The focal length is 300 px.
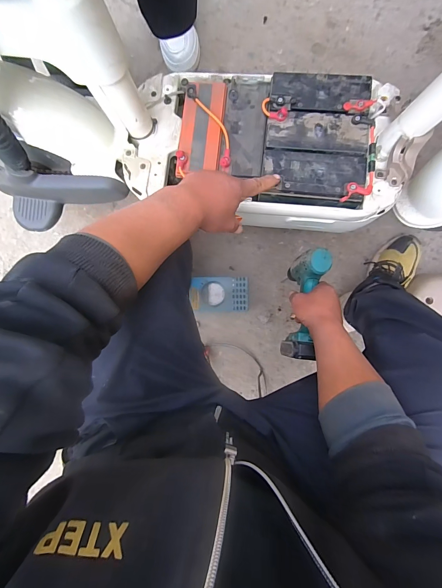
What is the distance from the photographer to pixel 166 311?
374mm

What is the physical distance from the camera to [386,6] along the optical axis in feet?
2.574

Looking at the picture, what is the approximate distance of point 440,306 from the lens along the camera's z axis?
0.714 meters

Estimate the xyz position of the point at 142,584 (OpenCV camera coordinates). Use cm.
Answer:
(-3.9, 14.6, 15.1)

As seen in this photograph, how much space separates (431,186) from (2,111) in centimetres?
76.8

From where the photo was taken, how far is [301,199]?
529 millimetres

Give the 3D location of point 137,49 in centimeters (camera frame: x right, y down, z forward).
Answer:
(-22.6, -66.3, 81.2)

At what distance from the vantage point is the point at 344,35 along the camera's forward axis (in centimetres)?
78.9

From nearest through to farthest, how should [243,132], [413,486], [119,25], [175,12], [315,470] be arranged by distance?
1. [413,486]
2. [315,470]
3. [243,132]
4. [175,12]
5. [119,25]

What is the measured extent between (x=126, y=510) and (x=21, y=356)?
114 mm

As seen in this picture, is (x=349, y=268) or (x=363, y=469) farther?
(x=349, y=268)

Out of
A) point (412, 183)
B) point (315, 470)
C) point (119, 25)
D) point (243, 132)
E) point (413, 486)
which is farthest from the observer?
point (119, 25)

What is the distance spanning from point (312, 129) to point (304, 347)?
0.376 metres

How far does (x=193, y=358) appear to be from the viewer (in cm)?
41.4

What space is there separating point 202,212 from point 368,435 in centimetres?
30.3

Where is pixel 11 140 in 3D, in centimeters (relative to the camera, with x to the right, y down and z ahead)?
(-34.3, -25.2, 48.9)

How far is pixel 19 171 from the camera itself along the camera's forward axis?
56.4 centimetres

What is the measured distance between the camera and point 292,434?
15.99 inches

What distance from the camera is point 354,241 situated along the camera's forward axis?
2.609ft

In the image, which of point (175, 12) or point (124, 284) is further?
point (175, 12)

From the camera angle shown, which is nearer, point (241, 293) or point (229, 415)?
point (229, 415)

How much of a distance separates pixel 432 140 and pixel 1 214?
1161 millimetres

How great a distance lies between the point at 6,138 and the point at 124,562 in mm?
587
